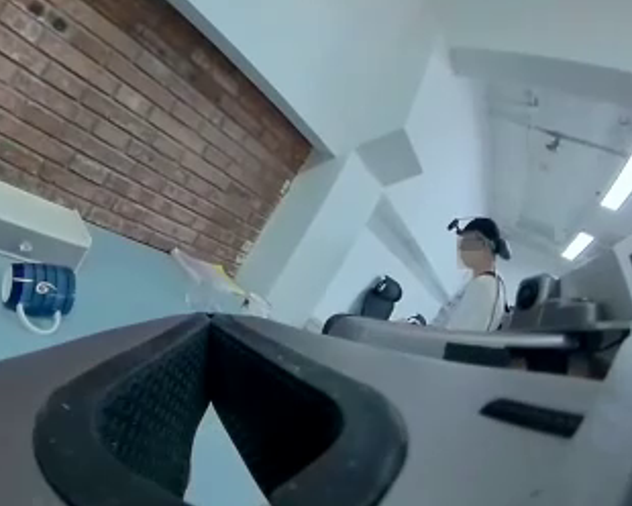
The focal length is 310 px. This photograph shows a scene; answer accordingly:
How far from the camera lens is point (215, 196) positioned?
41.01 inches

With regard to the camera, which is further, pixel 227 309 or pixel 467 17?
pixel 467 17

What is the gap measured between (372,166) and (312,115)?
0.438 m

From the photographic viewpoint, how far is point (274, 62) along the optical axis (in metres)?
0.806

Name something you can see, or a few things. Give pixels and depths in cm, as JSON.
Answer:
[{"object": "mug", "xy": [41, 290], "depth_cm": 30.5}]

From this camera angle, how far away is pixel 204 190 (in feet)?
3.259

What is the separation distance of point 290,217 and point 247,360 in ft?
3.956

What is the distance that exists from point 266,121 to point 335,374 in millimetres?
1108

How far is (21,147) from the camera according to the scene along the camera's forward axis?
482 millimetres

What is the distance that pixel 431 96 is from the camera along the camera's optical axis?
1.249 meters

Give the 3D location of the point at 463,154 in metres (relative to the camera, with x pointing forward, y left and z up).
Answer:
(2.688, -1.331, 0.789)

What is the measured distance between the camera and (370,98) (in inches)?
48.66

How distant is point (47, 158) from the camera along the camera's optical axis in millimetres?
547

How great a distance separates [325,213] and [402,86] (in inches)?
23.82

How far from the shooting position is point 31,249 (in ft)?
1.243

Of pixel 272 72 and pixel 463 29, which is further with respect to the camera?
pixel 463 29

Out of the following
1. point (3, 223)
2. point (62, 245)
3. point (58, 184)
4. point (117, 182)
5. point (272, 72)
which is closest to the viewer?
point (3, 223)

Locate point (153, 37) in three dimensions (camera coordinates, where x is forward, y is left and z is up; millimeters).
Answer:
(604, 403, 572)
